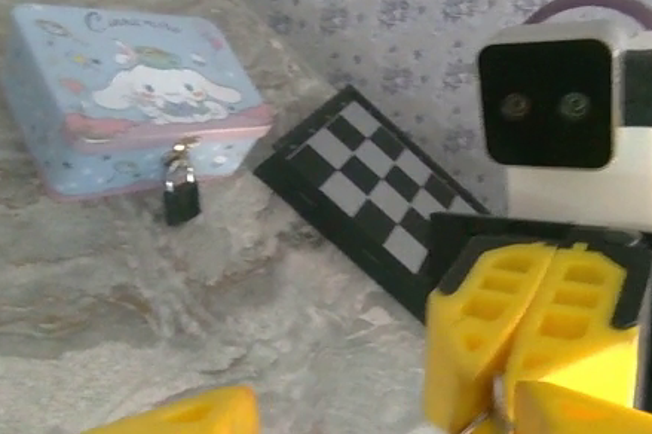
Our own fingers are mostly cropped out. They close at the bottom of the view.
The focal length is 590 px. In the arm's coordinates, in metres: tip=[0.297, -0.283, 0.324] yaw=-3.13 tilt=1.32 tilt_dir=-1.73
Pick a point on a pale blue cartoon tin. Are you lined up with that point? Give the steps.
Pale blue cartoon tin: pixel (106, 88)
Going straight down, the gripper lands: below the picture
Error right in the picture ≈ -0.088 m
Error up in the picture ≈ 0.311 m
Picture right, in the arm's axes = (cos(yaw), sin(yaw)) = (cos(-3.13), sin(-3.13)) = (-1.000, -0.012)
Picture up, in the arm's axes = (-sin(yaw), cos(yaw)) = (0.012, -1.000)
Move = error right × picture right + error up × picture up = -0.088 × (-1.000, -0.012) + 0.311 × (0.012, -1.000) = (0.092, -0.310) m
Goal = tip + move = (0.297, -0.283) + (0.092, -0.310) = (0.389, -0.593) m
Distance to move = √(0.092² + (-0.310)²) = 0.323 m
Lined up (within 0.02 m)? 0.323 ≥ 0.02, so no
